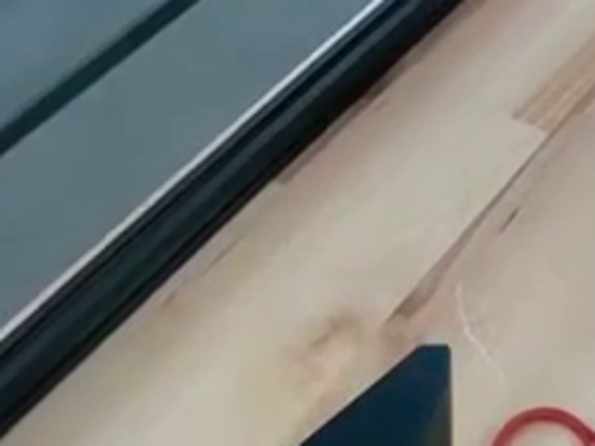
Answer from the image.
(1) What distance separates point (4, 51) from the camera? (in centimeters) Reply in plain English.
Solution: The z-distance from the camera to point (4, 51) is 218.6 cm.
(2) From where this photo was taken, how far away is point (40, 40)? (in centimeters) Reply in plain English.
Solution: The distance between the lens and point (40, 40) is 217.3 cm.
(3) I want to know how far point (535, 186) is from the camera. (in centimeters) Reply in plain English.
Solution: In camera coordinates, point (535, 186) has a depth of 36.7 cm.
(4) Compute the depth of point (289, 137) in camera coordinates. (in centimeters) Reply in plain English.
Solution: Point (289, 137) lies at roughly 41.7 cm from the camera.
